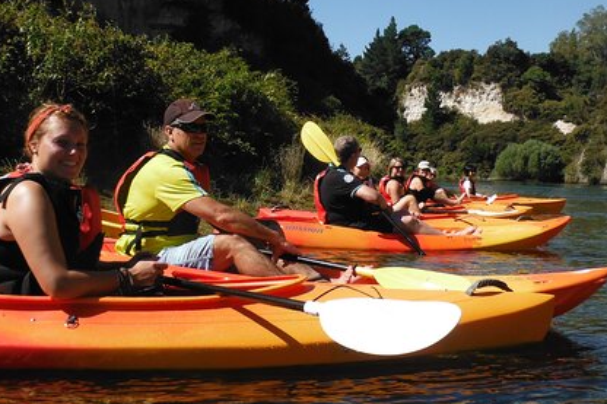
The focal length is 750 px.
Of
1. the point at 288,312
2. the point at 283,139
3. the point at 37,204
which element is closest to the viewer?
the point at 37,204

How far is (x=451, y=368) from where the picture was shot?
4229mm

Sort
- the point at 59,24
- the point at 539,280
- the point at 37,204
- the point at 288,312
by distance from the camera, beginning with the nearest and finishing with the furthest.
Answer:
1. the point at 37,204
2. the point at 288,312
3. the point at 539,280
4. the point at 59,24

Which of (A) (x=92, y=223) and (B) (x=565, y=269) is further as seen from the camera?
(B) (x=565, y=269)

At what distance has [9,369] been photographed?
13.4 feet

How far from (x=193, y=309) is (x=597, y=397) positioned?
220 cm

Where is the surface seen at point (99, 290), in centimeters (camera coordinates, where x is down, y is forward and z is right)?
(48, 412, -111)

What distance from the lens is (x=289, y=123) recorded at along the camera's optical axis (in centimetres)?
1640

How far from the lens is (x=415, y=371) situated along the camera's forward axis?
4.19 m

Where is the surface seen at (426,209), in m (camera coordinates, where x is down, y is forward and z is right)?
(0.12, 12.00, 1.99)

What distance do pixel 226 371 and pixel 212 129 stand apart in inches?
370

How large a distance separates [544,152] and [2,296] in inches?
2212

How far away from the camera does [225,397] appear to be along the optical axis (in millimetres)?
3746

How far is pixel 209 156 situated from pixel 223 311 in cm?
941

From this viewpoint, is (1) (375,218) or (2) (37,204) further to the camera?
(1) (375,218)

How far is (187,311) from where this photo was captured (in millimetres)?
4254

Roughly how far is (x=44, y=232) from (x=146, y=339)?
0.83m

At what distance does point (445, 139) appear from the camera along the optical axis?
7784cm

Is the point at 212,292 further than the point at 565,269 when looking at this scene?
No

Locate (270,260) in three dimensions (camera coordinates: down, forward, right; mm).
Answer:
(404, 5196, -226)

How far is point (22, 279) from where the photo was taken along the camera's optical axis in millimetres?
4145

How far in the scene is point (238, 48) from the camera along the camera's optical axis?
29.4 m

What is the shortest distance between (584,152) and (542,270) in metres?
50.5
